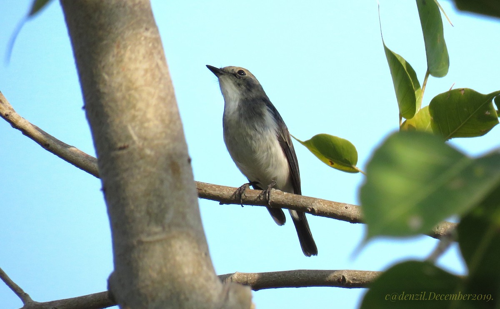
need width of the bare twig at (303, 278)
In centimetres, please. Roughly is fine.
Around 1 cm across.
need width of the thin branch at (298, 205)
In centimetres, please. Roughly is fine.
Around 1 cm across.
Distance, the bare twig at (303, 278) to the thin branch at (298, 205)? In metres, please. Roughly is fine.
I'd say 0.06 m.
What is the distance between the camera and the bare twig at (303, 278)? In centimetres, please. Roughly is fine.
Around 43 cm.
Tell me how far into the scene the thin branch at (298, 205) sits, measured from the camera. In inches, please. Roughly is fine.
I'd estimate 18 in.
